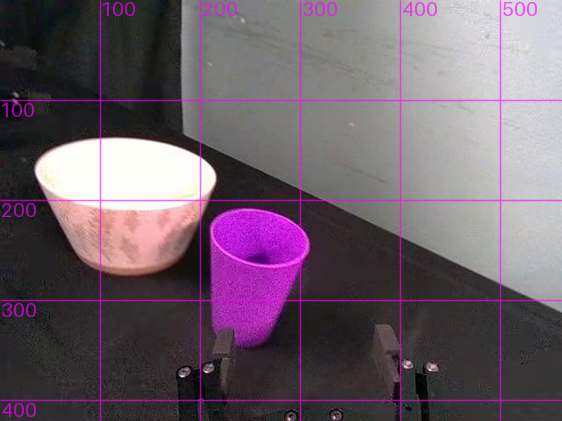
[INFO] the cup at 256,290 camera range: 208 mm
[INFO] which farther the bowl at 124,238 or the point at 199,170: The point at 199,170
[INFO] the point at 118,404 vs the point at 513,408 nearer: The point at 118,404
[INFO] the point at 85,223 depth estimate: 236 mm
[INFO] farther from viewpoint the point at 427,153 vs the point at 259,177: The point at 427,153
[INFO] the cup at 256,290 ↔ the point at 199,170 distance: 159 mm
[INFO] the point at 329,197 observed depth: 818 mm
